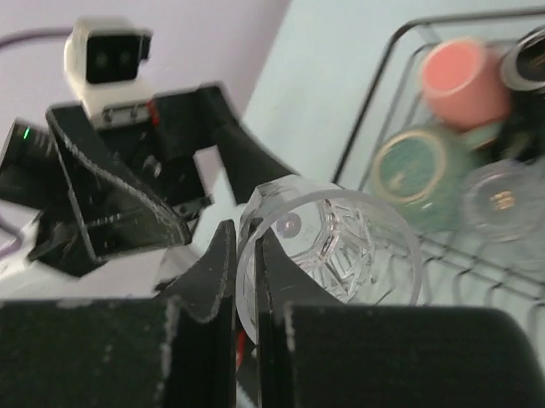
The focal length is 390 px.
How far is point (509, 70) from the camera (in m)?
0.29
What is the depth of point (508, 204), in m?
0.29
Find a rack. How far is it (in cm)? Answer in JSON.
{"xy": [467, 273], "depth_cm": 39.5}
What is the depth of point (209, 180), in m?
0.87
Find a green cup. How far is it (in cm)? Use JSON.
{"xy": [420, 168], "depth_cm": 35.7}
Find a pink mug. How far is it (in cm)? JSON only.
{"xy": [464, 94], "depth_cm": 33.1}
